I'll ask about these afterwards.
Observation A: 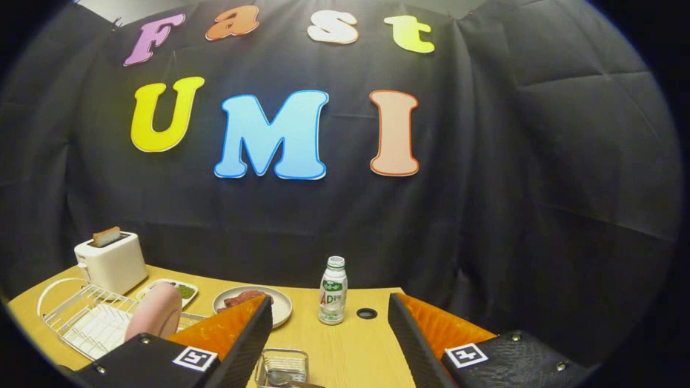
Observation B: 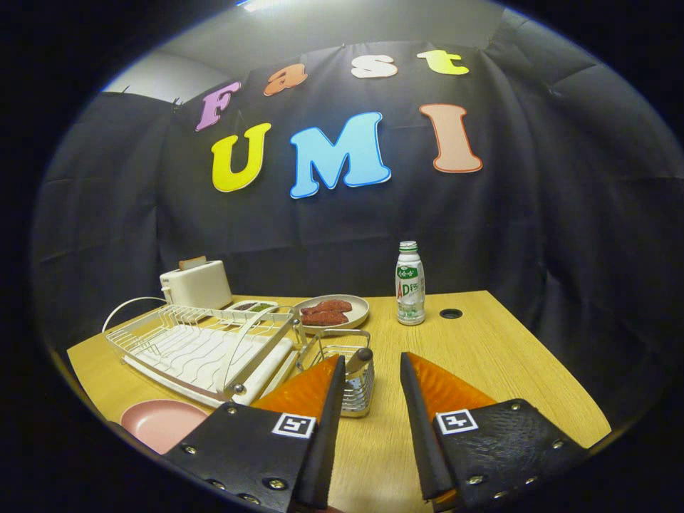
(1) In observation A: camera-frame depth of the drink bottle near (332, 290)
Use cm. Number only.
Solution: 47.5
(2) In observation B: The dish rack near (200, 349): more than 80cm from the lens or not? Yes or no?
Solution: No.
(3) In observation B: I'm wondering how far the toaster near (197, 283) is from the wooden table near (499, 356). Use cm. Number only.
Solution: 75.1
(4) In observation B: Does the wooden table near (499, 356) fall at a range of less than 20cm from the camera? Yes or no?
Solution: No.
